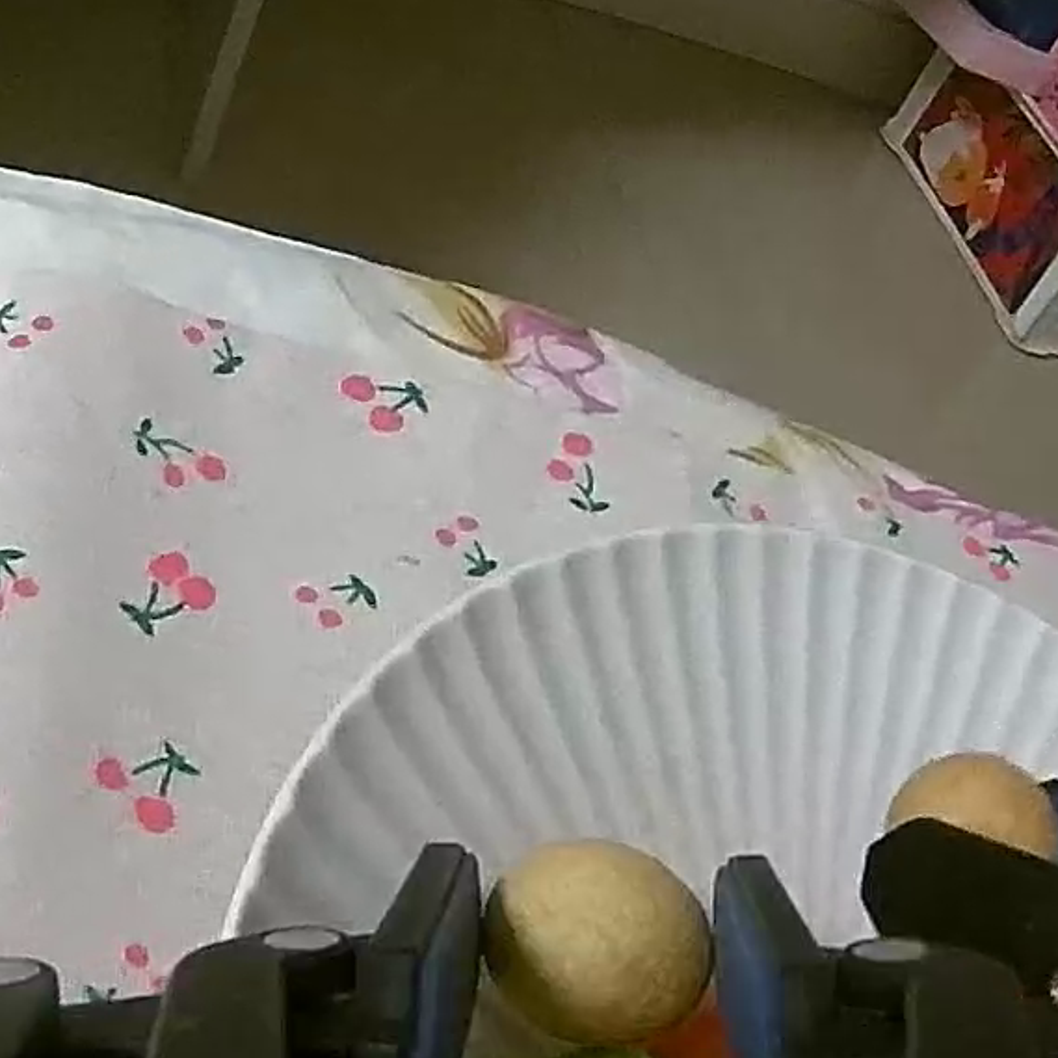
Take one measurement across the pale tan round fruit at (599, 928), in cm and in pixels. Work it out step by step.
Physical size ≈ 2.3 cm
Endpoints: (599, 841), (599, 1045)
Apparent size = 1045 - 841 = 204 px
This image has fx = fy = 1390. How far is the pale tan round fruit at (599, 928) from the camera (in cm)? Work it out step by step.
Depth = focal length × physical size / apparent size = 1390 × 2.3 / 204 = 15.7 cm
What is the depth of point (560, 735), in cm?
19.5
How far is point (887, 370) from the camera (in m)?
1.044
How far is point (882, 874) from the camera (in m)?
0.182
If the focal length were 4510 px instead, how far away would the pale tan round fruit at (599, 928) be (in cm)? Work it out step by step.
Depth = focal length × physical size / apparent size = 4510 × 2.3 / 204 = 50.8 cm
